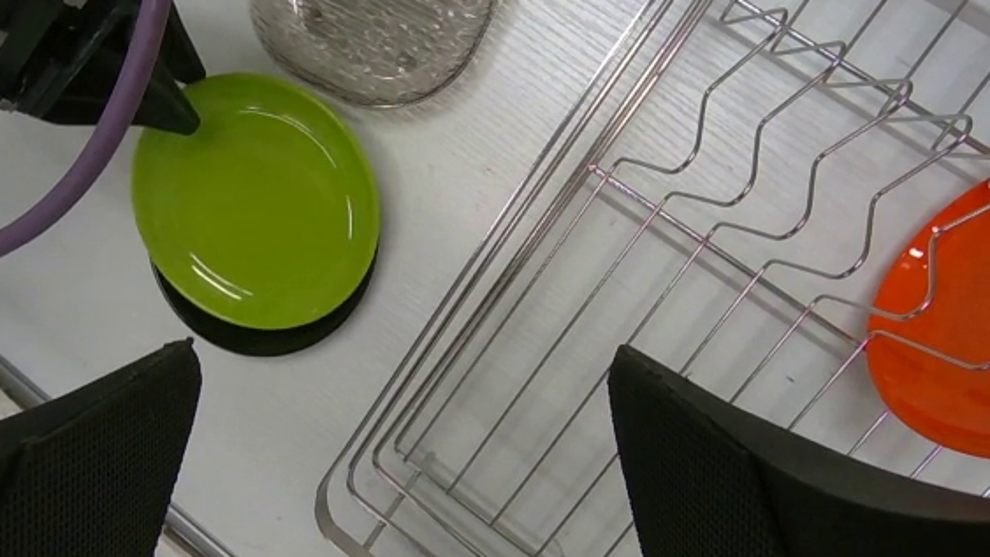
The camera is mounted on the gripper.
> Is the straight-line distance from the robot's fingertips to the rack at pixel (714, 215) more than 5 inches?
Yes.
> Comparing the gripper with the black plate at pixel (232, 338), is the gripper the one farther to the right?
Yes.
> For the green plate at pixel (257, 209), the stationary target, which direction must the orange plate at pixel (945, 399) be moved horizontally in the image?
Left.
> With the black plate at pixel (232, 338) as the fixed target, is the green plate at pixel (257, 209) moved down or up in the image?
Down.
